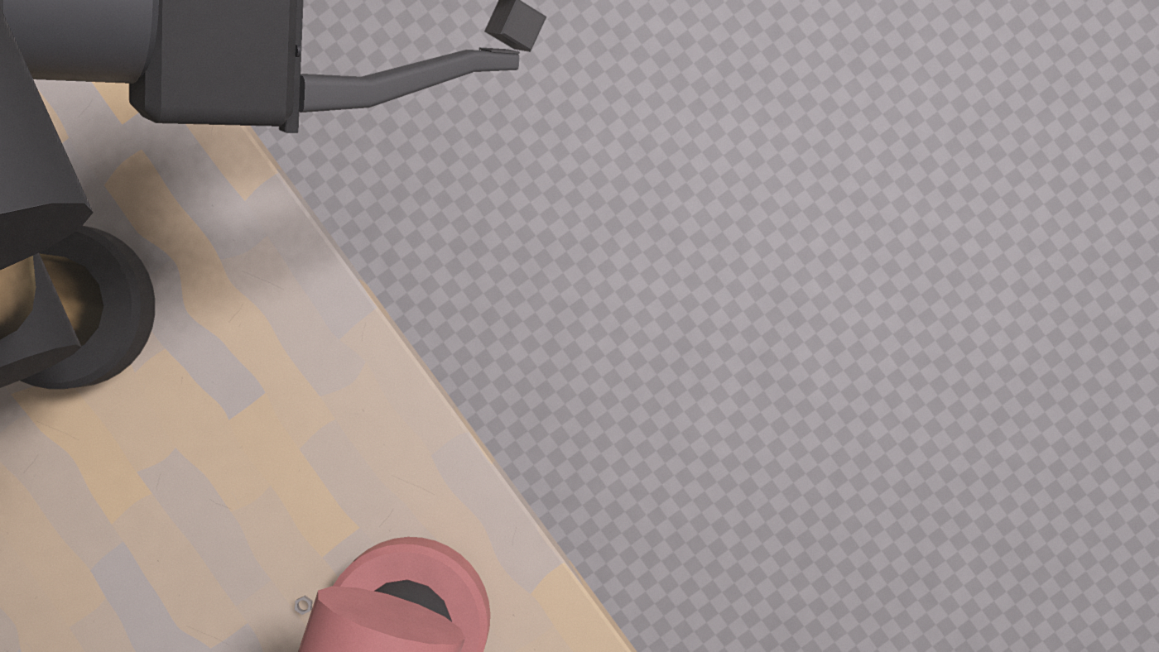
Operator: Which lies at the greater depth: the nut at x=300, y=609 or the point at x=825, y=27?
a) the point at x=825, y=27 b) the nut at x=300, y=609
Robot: a
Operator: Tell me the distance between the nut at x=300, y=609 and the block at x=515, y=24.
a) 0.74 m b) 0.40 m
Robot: b
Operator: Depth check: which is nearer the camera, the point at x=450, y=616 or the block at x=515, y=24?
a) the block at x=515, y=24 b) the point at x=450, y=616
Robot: a
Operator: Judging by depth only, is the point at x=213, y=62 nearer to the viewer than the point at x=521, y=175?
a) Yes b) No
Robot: a
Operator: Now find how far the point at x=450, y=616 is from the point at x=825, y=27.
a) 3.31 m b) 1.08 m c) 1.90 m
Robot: b
